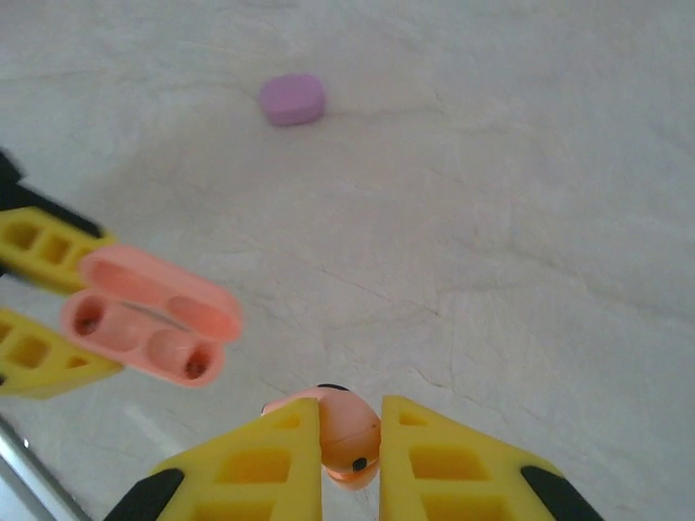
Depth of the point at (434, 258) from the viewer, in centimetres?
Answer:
34.5 centimetres
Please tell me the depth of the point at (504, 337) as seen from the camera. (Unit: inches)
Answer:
12.6 inches
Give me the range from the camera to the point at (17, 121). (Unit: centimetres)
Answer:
44.2 centimetres
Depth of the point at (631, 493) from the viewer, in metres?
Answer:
0.281 metres
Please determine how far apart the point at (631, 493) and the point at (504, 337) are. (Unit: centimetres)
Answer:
12.6 centimetres
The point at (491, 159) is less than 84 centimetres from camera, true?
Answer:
yes
